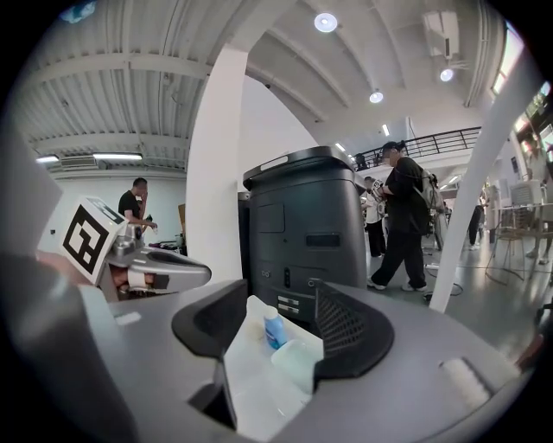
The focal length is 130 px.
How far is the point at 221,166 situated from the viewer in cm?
58.3

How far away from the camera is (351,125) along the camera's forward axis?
444.1 centimetres

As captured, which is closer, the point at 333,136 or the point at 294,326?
the point at 294,326

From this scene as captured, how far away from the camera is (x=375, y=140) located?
4270 mm

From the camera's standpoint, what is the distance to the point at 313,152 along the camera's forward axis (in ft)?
1.321

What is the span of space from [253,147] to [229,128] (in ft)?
4.082

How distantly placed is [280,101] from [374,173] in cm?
431.3

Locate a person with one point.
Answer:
(405,225)

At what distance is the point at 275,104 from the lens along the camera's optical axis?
2130 millimetres

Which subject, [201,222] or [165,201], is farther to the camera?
[165,201]

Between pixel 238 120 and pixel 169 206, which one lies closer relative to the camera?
pixel 238 120

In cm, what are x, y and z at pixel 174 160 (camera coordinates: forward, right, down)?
(260.4, -261.1, -145.3)

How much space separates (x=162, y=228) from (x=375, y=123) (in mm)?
8036

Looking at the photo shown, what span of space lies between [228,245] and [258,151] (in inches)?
64.76

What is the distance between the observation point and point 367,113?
385.8cm

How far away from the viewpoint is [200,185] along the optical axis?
1.691 ft

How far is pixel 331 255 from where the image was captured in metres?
0.424

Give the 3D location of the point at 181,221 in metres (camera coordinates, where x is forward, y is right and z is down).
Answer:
(1.336, -1.149, 0.032)
